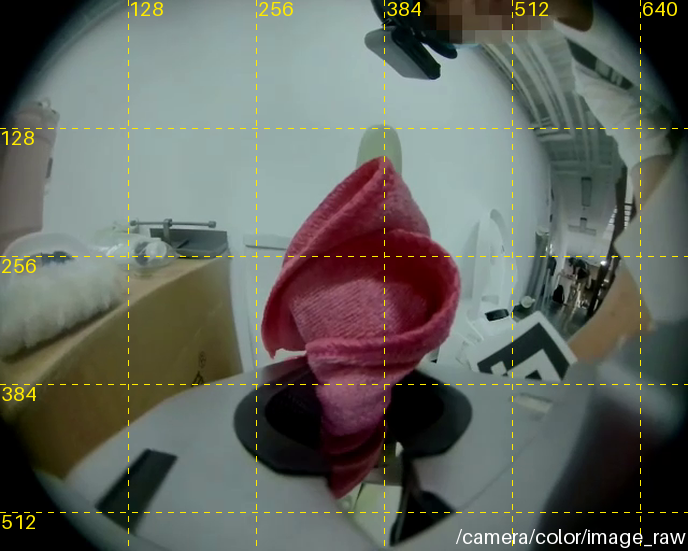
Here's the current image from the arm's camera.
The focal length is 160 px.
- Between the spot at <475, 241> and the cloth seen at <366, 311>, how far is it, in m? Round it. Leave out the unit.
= 0.95
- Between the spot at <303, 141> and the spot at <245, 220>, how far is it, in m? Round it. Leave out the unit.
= 0.30
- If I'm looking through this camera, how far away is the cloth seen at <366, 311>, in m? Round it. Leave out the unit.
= 0.07
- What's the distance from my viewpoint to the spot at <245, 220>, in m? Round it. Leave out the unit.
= 0.42
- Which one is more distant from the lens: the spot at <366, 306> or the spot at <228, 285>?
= spot at <228, 285>
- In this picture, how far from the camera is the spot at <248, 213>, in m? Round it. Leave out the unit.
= 0.42
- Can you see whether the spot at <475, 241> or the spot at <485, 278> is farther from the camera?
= spot at <475, 241>
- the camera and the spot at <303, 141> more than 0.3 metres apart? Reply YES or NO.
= YES
